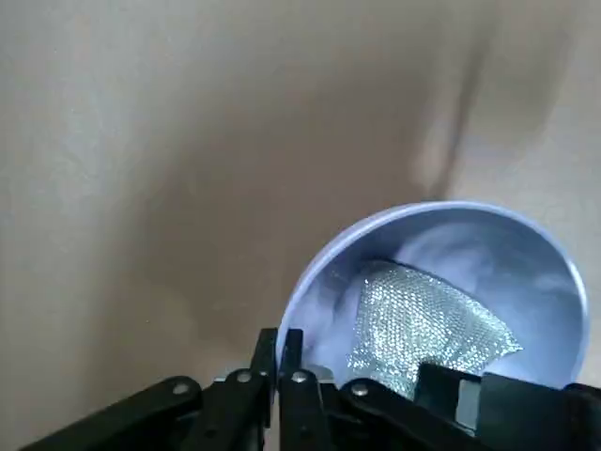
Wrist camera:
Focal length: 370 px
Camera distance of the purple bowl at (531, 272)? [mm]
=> 155 mm
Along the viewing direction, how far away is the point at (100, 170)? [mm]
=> 168 mm
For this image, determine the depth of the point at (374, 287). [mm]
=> 176 mm
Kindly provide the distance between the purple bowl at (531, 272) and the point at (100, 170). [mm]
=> 198 mm
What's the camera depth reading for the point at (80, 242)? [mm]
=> 176 mm
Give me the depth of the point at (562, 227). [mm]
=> 196 mm
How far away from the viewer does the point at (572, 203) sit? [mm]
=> 193 mm
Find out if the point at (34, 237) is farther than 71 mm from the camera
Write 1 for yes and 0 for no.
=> 1
